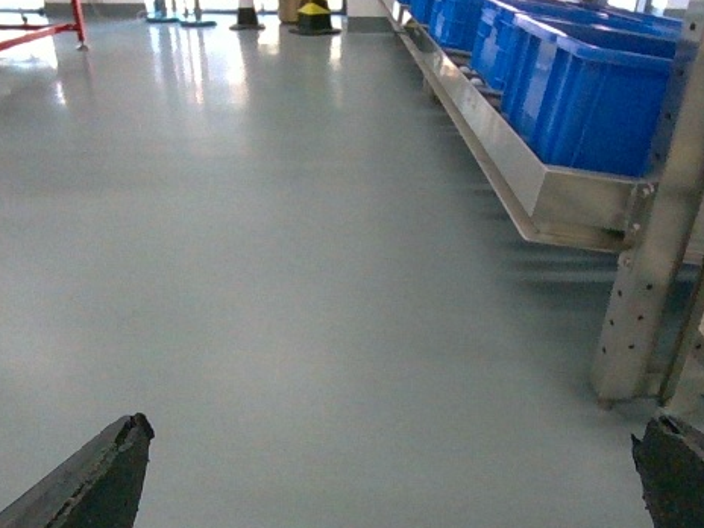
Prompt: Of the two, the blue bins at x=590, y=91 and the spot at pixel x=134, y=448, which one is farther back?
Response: the blue bins at x=590, y=91

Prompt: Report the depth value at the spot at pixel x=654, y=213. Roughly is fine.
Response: 78 cm

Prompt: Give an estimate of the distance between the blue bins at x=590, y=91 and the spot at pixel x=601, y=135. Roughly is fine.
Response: 6 cm

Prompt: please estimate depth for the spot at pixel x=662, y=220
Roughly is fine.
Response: 79 cm

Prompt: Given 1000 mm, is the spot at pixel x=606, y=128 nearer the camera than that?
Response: yes

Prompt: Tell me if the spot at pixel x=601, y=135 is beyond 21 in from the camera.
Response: yes

